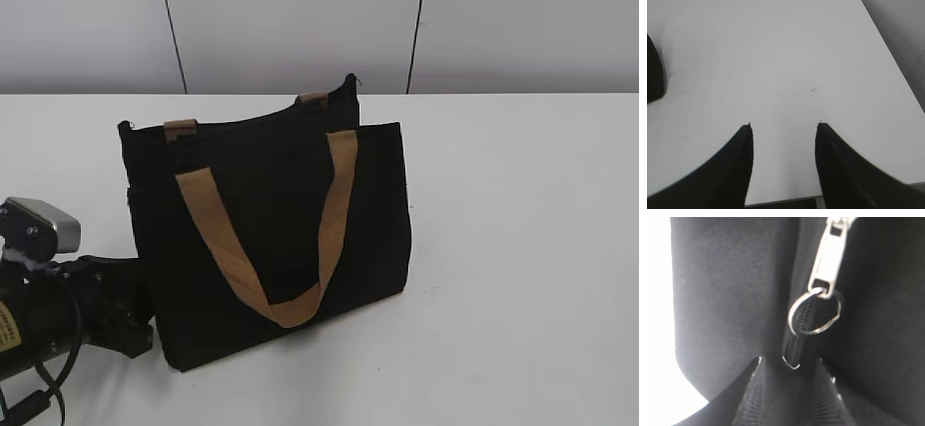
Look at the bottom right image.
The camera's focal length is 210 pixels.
### What's the camera depth reading for the surface at 724,407?
7.1 centimetres.

### What's the camera depth reading for the silver zipper at 829,256?
9.7 centimetres.

### What's the camera depth reading for the surface at 760,408?
10.5 centimetres.

### What's the camera depth reading for the surface at 728,268?
11.9 centimetres.

### What's the camera depth reading for the surface at 743,255?
11.6 centimetres.

### What's the camera depth reading for the surface at 649,411?
14.2 centimetres.

### Compare the surface at 759,374 with the surface at 771,293: which one is closer to the camera?
The surface at 759,374.

